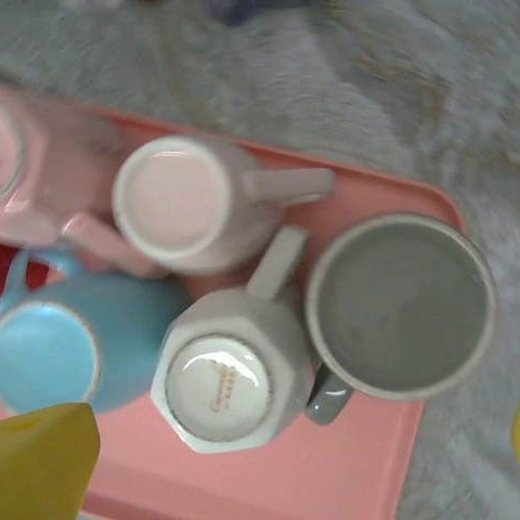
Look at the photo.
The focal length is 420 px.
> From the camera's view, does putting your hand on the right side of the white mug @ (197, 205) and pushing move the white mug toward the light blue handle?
yes
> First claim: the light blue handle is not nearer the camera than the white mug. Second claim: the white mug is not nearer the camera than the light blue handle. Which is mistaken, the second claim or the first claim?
the second claim
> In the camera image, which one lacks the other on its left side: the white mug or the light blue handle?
the light blue handle
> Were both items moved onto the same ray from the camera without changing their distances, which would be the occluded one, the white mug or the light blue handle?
the light blue handle
